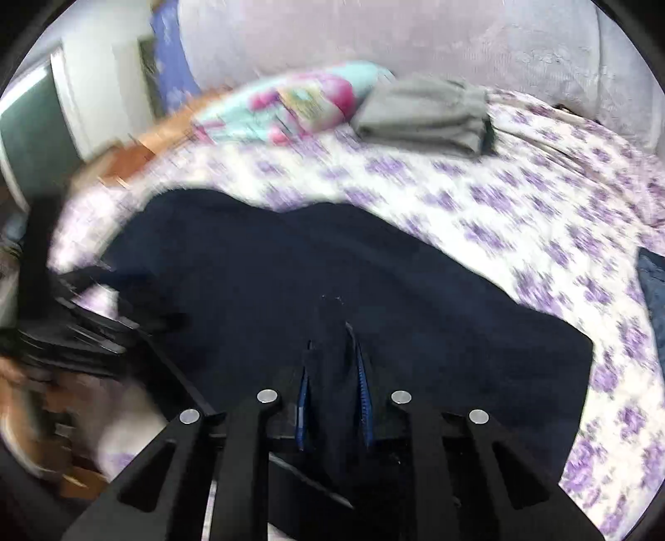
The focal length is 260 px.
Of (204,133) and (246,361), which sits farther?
(204,133)

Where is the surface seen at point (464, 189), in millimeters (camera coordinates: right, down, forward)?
(175, -125, 298)

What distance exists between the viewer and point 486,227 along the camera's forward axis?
24.4cm

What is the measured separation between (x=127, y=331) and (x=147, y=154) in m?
0.70

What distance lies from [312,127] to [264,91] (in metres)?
0.16

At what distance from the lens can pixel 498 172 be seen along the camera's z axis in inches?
12.86

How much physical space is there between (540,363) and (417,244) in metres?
0.14

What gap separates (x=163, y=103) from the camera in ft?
3.31

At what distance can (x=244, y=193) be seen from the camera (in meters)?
0.33

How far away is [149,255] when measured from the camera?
0.24 meters

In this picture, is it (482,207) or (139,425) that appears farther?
(482,207)

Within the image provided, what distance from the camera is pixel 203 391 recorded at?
6.26 inches

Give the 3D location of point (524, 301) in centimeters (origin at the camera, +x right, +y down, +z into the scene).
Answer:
(16.8, 1.6, 18.1)

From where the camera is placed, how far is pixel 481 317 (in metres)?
0.16

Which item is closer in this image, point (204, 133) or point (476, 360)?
point (476, 360)

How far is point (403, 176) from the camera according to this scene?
33.1 centimetres

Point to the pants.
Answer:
(291, 271)
